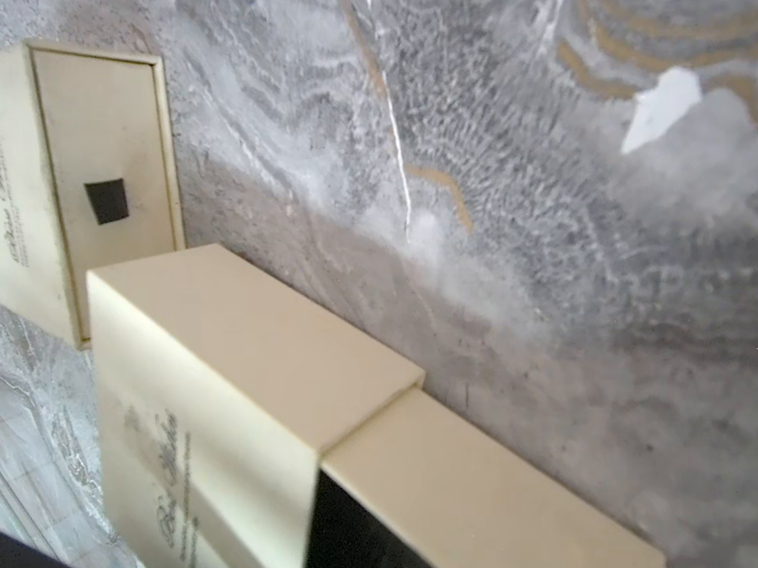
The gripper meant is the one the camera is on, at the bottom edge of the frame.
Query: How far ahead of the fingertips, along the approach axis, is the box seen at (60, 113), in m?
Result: 0.070
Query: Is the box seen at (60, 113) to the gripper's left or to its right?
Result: left
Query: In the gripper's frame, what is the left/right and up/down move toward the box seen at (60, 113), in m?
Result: left 0.099, up 0.067
